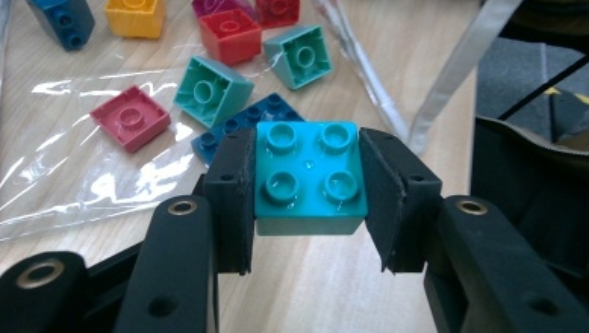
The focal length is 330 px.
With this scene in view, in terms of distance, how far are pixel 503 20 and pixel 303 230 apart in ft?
0.37

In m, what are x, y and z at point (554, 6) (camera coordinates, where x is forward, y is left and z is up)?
(0.302, -0.236, 0.145)

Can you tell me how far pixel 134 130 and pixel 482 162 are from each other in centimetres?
28.7

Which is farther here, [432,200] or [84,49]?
[84,49]

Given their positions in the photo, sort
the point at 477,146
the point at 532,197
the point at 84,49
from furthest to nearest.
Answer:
the point at 477,146
the point at 532,197
the point at 84,49

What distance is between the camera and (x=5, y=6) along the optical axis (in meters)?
0.23

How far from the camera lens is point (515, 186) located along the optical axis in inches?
11.35

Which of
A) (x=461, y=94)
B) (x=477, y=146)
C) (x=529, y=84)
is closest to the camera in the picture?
(x=461, y=94)

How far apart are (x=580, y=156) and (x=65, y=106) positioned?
1.216ft

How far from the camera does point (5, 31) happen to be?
222 mm

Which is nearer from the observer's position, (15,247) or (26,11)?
(15,247)

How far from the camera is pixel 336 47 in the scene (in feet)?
0.84

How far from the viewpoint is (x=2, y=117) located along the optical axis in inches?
7.46

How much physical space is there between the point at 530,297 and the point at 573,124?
1.43 m

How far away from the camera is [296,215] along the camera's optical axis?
0.10 meters

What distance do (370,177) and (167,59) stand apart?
18.6cm

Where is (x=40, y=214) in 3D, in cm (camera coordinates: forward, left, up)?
(16.5, 13.1, -2.5)

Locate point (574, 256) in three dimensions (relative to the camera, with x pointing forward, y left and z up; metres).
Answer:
(0.256, -0.216, -0.069)

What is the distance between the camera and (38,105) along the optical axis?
0.646ft

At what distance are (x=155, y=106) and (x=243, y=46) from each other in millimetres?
70

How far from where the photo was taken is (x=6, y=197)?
6.58 inches

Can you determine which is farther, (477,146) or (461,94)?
(477,146)

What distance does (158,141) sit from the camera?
19.5cm
